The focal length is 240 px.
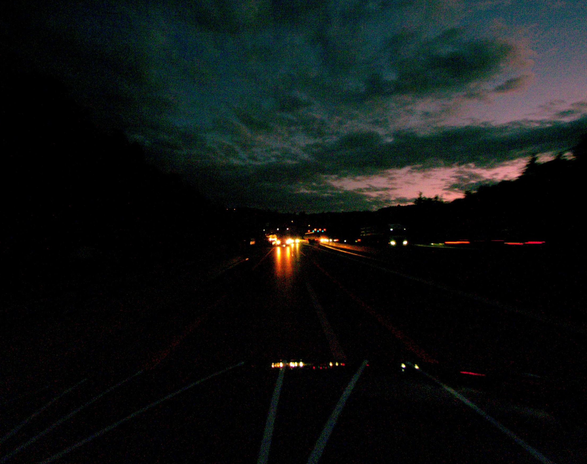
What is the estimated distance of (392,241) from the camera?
131 feet

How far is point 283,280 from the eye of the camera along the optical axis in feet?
30.7

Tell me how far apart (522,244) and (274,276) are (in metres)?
31.0

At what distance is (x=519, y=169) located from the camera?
133 ft

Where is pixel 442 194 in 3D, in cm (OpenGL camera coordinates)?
(4312, 1073, -7168)

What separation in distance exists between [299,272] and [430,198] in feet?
271

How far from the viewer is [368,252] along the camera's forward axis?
657 inches

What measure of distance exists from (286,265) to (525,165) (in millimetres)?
46388

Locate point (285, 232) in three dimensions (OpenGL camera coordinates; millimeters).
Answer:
(-1608, -192, -48270)

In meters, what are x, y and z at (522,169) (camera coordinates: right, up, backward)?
(36.48, 9.84, -39.96)

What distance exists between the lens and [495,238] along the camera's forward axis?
101ft

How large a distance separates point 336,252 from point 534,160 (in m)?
38.9

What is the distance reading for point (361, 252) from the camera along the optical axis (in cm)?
1830

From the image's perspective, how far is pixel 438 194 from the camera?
247 ft

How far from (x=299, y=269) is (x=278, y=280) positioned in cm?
301

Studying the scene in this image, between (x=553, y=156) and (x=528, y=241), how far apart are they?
23.5 metres

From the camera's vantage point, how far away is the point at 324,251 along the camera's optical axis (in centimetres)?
2647

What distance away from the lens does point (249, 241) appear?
62378 millimetres
